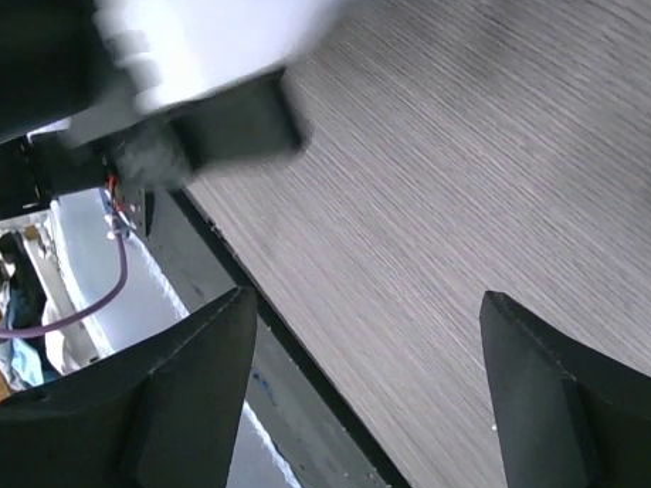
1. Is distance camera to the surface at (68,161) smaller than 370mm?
No
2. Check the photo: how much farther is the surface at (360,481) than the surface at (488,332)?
224mm
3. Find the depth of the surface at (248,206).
376mm
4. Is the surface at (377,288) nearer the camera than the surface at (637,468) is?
No
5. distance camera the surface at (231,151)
175mm
